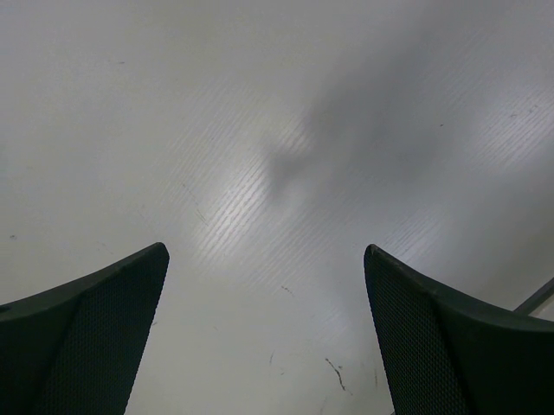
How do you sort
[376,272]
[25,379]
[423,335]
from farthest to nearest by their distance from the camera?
[376,272], [423,335], [25,379]

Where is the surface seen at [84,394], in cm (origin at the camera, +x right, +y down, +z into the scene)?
(-4.9, 4.7, 8.6)

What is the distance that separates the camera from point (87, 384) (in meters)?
0.09

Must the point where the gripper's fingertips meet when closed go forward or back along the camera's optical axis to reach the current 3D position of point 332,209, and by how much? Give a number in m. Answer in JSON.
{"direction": "forward", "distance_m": 0.153}

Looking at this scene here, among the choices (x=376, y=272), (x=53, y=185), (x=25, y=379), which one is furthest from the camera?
(x=53, y=185)

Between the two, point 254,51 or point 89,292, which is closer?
point 89,292

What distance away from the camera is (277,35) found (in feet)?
0.91

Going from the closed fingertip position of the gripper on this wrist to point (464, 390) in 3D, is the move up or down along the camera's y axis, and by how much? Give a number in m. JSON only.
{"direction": "down", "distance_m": 0.020}

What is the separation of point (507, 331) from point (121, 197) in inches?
12.83

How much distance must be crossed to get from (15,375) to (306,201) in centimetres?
25.5

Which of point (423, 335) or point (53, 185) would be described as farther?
point (53, 185)

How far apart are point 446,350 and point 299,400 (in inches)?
12.70

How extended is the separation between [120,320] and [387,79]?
26.0 cm

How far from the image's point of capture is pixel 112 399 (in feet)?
0.33

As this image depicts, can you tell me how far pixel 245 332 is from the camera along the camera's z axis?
1.114ft

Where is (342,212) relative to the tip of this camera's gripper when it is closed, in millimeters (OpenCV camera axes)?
(64, -15, 153)

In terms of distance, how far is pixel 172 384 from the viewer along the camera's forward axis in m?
0.36

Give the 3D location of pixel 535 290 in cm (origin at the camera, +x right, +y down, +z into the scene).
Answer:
(23.0, 7.1, 29.9)

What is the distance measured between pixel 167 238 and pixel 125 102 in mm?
129

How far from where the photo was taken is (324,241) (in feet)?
1.02

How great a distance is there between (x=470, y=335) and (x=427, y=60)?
10.28 inches

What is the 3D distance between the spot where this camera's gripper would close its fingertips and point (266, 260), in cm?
17.3

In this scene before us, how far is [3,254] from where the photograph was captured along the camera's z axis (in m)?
0.35

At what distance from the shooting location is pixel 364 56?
272 millimetres

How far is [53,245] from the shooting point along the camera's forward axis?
341 mm

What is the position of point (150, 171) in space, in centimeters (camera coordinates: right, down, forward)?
(-11.7, -3.6, 31.3)

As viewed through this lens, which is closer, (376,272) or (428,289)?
(428,289)
